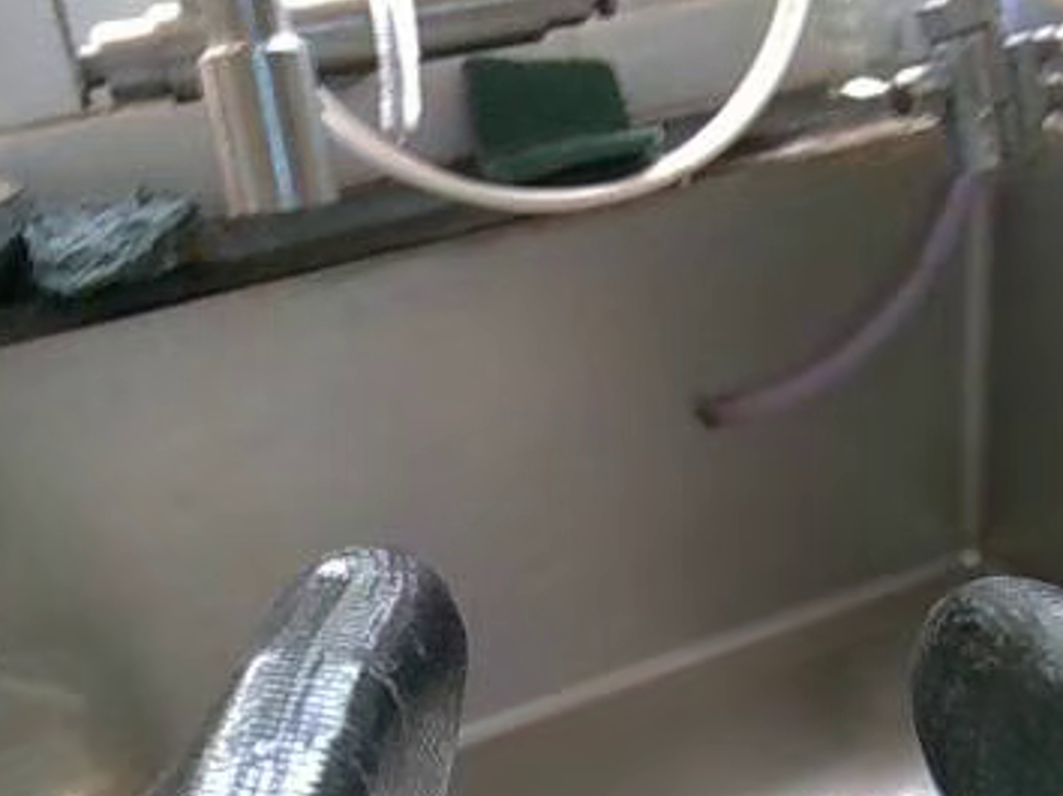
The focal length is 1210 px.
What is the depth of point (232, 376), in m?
0.43
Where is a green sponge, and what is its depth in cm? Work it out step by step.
Location: (545, 115)
Edges: (472, 120), (629, 120)
Apparent size = 629 - 472 = 157 px
True size ≈ 6.2 cm
Distance = focal length · true size / apparent size = 1210 · 6.2 / 157 = 47.8 cm
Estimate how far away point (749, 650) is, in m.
0.58
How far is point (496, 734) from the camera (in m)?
0.55
